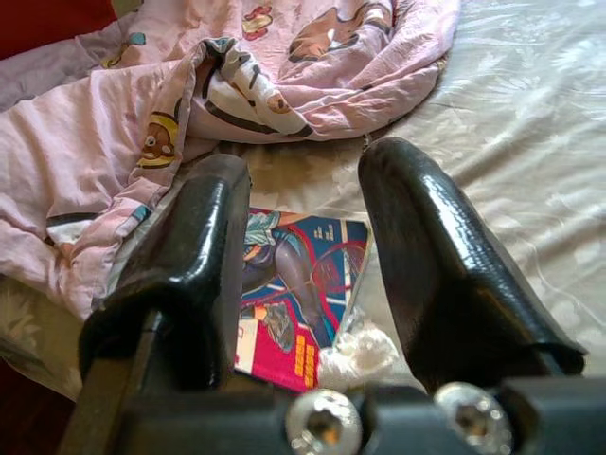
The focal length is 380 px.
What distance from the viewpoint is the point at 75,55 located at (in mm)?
740

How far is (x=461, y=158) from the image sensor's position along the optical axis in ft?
1.31

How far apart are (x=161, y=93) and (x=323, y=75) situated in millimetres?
199

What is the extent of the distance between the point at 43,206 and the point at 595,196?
0.54 m

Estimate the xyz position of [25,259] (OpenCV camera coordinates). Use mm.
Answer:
(-278, 36, 374)

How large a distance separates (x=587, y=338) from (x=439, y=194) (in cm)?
28.6

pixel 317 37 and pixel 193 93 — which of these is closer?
pixel 193 93

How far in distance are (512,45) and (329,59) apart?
26.1cm

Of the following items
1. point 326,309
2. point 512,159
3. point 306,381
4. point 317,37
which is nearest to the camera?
point 306,381

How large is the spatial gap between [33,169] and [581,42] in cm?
69.2

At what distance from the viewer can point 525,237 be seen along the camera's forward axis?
12.92 inches

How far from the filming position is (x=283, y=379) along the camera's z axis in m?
0.27

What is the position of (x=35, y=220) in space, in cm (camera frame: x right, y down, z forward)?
(-28.3, -0.3, 39.6)

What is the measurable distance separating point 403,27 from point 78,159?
0.45m

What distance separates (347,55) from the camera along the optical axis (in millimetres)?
500

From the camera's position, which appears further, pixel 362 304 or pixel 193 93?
pixel 193 93

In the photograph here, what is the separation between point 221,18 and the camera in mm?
718

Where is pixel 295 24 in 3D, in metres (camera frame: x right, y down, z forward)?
(-0.016, -0.349, 0.664)

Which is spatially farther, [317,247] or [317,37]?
[317,37]

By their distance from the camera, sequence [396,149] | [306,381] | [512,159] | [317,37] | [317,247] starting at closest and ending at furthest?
[396,149] < [306,381] < [317,247] < [512,159] < [317,37]

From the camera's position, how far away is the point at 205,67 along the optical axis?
1.483 ft

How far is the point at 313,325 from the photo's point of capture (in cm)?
29.5

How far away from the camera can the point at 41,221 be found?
1.304 ft
